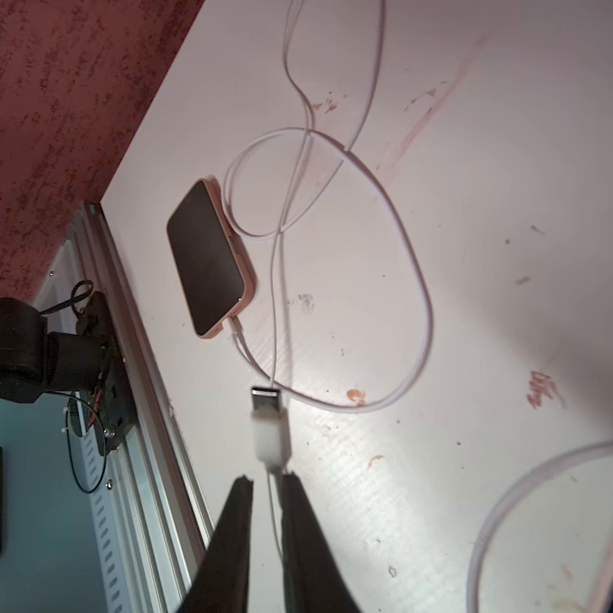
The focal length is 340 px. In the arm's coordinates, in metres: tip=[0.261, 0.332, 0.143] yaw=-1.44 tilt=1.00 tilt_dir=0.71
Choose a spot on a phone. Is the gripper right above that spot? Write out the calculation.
Phone: pixel (208, 250)
Spot straight below the gripper: (415, 461)
Offset right in the picture ≈ -0.163 m
Offset up in the picture ≈ 0.162 m
Picture right, in the arm's axes = (cos(yaw), sin(yaw)) = (cos(-1.44), sin(-1.44)) = (0.130, -0.991)
Picture up, in the arm's axes = (-sin(yaw), cos(yaw)) = (0.991, 0.130)
Move = offset right × picture right + offset up × picture up = -0.163 × (0.130, -0.991) + 0.162 × (0.991, 0.130) = (0.139, 0.183) m
Goal = tip + move = (0.261, 0.332) + (0.139, 0.183) = (0.400, 0.515) m
Distance to move = √(0.139² + 0.183²) = 0.230 m
Lined up (within 0.02 m)? 0.230 ≥ 0.02, so no
